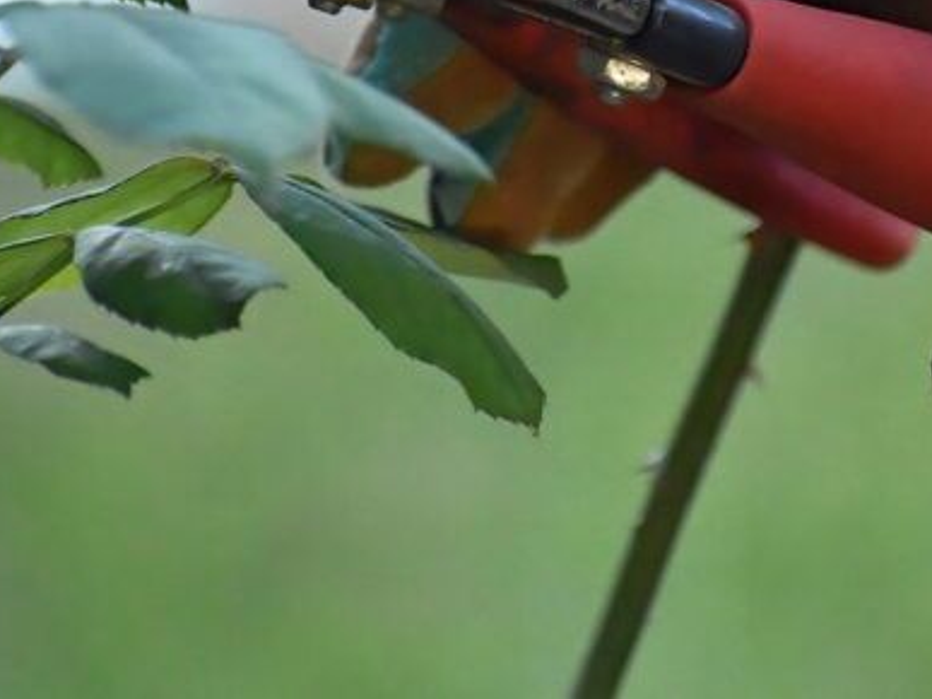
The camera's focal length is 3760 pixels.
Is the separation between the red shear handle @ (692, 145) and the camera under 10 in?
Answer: no
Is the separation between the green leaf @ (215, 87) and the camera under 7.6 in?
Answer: no
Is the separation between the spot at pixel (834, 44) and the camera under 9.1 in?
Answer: no
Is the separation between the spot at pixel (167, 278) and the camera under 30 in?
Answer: yes
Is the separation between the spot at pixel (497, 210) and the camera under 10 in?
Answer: no
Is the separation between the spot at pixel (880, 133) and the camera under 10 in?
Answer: no
